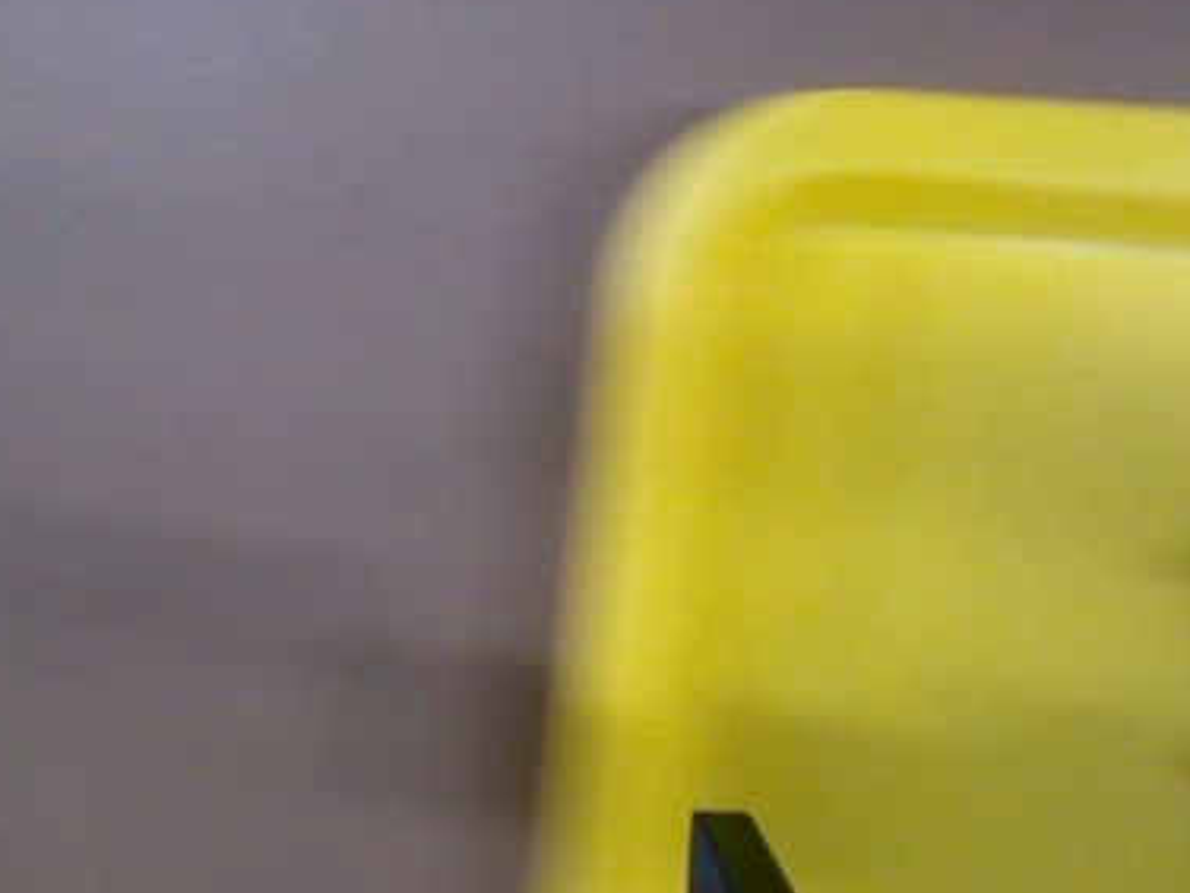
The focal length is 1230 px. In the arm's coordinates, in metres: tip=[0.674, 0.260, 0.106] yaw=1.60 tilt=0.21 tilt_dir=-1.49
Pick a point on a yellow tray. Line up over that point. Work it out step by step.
Yellow tray: pixel (890, 577)
Where the gripper would land: (469, 600)
Error right in the picture ≈ 0.087 m
Error up in the picture ≈ 0.008 m
Picture right, in the arm's axes = (cos(yaw), sin(yaw)) = (cos(1.60), sin(1.60)) = (-0.029, 1.000)
Picture up, in the arm's axes = (-sin(yaw), cos(yaw)) = (-1.000, -0.029)
Move = error right × picture right + error up × picture up = 0.087 × (-0.029, 1.000) + 0.008 × (-1.000, -0.029) = (-0.011, 0.087) m
New position = tip + move = (0.674, 0.260) + (-0.011, 0.087) = (0.663, 0.347) m
Length of the move = √((-0.011)² + 0.087²) = 0.088 m
Lined up already (within 0.02 m)? 0.088 ≥ 0.02, so no
